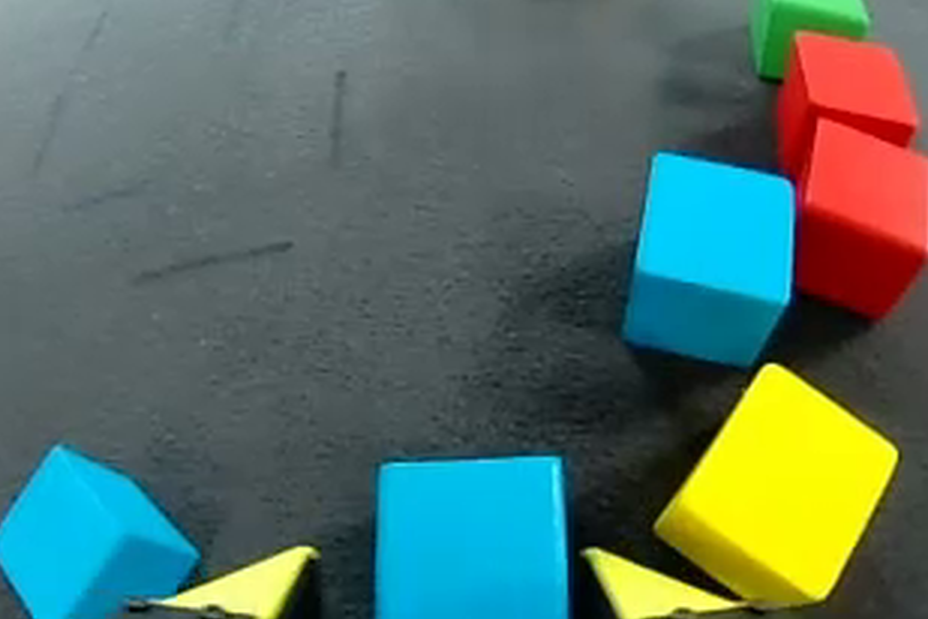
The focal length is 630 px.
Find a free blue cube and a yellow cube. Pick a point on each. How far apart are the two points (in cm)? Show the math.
Free blue cube: at (473, 554), depth ≈ 9.3 cm
Yellow cube: at (767, 515), depth ≈ 8.8 cm
Difference in the image plane ≈ 4.7 cm
Depth difference = 9.3 - 8.8 = 0.5 cm
Distance = √(difference in the image plane² + depth difference²) = √(4.7² + 0.5²) = 4.7 cm
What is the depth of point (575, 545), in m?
0.119
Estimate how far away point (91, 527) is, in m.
0.106
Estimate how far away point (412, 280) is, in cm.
15.4
